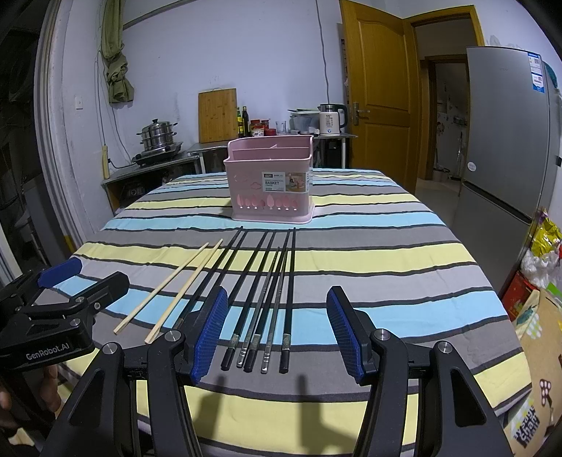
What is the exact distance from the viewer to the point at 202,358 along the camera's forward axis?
69mm

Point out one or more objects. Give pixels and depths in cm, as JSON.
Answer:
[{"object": "pink basket", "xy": [271, 178], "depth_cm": 35.5}, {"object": "black chopsticks", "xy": [251, 294], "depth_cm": 24.2}, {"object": "tabletop", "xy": [404, 253], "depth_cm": 28.0}]

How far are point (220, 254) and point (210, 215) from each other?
137mm

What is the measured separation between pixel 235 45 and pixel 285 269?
1940 millimetres

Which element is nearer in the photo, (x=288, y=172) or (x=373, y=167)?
(x=288, y=172)

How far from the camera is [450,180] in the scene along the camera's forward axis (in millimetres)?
2851

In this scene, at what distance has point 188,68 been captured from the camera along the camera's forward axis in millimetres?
1367

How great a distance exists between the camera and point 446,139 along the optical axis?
275.7 cm

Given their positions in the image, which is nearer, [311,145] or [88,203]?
[311,145]

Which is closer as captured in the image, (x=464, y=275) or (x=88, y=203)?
(x=464, y=275)

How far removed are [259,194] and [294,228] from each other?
0.08 metres

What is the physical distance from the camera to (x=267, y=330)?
0.20 m

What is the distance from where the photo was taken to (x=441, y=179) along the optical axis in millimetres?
2872

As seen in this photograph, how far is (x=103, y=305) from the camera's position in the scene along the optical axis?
0.11 metres

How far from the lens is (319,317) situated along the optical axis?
20.7 centimetres

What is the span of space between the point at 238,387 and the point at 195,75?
6.488 feet

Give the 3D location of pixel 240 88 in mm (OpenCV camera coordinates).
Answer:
(-324, -1144, 1550)

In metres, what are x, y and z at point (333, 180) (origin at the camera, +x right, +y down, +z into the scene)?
(0.136, -0.126, 0.565)
